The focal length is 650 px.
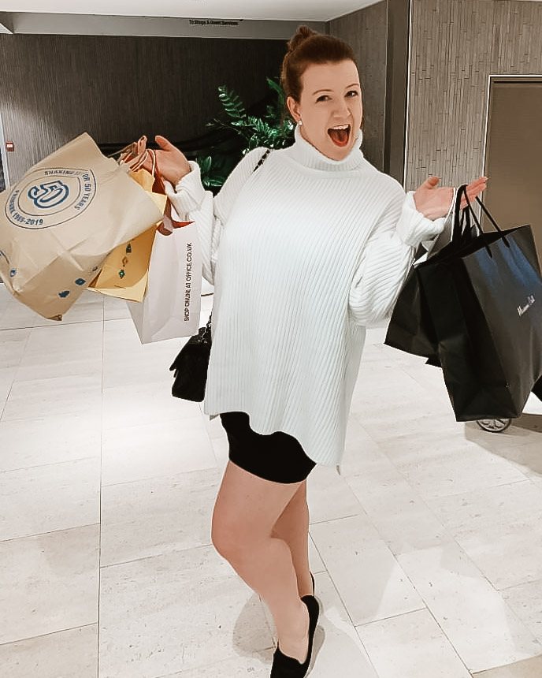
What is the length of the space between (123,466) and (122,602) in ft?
2.80

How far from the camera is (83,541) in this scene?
235cm

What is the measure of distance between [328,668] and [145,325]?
3.56ft

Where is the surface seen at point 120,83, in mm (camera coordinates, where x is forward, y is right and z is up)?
(6262, -1462, 2469)

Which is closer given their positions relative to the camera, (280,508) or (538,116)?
(280,508)

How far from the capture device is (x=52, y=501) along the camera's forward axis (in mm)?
2596

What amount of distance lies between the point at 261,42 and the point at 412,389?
4.46 meters

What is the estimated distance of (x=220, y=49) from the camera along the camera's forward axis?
21.0ft

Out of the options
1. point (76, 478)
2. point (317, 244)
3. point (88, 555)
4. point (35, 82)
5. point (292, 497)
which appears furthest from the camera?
point (35, 82)

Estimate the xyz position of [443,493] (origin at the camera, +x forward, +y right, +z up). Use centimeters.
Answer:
(260, 69, -62)

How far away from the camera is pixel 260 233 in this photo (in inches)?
53.9

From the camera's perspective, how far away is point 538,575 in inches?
84.2

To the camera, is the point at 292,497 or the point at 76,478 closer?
the point at 292,497

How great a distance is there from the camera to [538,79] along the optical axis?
4617mm

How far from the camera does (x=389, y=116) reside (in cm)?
459

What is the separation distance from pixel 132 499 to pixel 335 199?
171cm

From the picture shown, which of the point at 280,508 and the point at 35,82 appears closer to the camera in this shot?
the point at 280,508

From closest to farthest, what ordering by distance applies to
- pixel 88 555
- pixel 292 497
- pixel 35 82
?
pixel 292 497
pixel 88 555
pixel 35 82

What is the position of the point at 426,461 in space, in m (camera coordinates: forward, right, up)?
(2.83, 0.68, -0.54)

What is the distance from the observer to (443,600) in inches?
80.0

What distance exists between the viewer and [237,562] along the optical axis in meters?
1.53

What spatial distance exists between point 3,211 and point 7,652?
51.2 inches

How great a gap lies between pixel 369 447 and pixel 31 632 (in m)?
1.60
